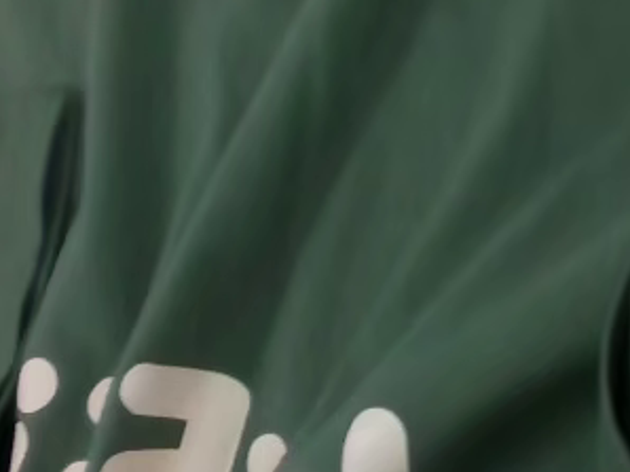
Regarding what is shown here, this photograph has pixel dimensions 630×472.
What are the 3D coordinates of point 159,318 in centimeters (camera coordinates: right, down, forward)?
(-3.4, 1.8, 28.5)

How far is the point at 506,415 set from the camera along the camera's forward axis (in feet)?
0.74

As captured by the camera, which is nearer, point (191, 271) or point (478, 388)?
point (478, 388)

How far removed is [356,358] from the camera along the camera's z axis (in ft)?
0.86

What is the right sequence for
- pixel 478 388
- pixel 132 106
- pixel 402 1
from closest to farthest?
pixel 478 388
pixel 402 1
pixel 132 106

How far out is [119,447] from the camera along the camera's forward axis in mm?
285

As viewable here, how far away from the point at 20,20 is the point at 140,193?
85 mm

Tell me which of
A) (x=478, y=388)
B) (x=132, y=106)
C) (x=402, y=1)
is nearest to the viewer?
(x=478, y=388)

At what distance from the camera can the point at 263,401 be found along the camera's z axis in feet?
0.94

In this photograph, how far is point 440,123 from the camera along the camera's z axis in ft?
0.88

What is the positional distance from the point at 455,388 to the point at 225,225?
0.08 meters

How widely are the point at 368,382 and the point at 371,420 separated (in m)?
0.01

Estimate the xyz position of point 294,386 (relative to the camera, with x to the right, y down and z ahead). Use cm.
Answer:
(-0.4, 3.3, 27.8)

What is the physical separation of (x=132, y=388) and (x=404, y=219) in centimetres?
7.1

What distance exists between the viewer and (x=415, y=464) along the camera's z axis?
0.23 meters

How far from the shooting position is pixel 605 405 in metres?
0.22

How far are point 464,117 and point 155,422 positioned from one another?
0.10 metres

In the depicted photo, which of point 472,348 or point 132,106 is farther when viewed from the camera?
point 132,106

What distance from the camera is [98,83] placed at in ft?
1.09

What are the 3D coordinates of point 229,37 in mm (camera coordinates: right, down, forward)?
(-20, -48, 317)

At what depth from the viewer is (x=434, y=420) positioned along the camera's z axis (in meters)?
0.23

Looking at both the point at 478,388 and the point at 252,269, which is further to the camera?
the point at 252,269

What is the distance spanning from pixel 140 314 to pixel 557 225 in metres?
0.11
